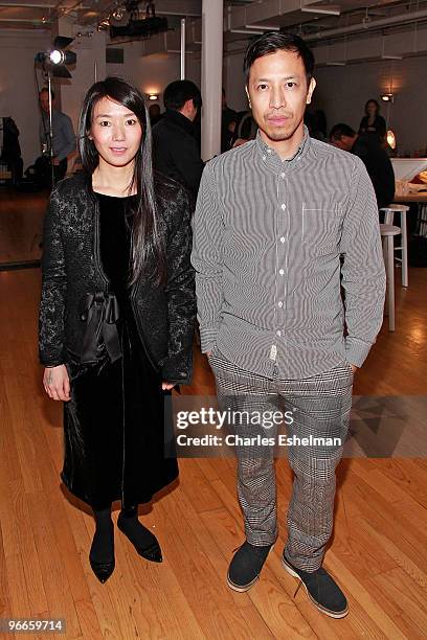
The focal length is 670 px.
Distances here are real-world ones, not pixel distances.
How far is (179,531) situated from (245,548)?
377 millimetres

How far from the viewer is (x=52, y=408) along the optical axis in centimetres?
358

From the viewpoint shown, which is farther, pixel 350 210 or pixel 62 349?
pixel 62 349

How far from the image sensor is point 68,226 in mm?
1911

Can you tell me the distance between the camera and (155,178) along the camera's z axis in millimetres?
1999

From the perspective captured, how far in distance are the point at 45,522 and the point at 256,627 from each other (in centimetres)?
95

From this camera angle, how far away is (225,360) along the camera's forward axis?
1915 mm

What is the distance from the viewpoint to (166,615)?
2.09 metres

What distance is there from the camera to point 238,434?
2016 millimetres

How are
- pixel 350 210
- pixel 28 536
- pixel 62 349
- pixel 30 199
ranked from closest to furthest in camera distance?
pixel 350 210, pixel 62 349, pixel 28 536, pixel 30 199

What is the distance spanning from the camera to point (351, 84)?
583 inches

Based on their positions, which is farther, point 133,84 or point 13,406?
point 13,406

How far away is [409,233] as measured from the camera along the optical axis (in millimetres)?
7617

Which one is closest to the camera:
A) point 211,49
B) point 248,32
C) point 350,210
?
point 350,210

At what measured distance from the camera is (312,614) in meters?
2.09

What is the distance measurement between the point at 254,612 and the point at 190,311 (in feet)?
3.14

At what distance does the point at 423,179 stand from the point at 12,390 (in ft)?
15.3

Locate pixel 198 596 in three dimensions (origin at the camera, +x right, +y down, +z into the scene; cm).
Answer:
(-5, 89, 217)

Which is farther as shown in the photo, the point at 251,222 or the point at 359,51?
the point at 359,51

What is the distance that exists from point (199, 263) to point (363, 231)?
0.47 metres

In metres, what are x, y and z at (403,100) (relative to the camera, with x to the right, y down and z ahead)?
(3.84, -4.43, 13.63)

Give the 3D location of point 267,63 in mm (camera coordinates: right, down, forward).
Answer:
(133, -635, 1667)

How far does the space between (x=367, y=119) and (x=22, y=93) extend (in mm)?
6178
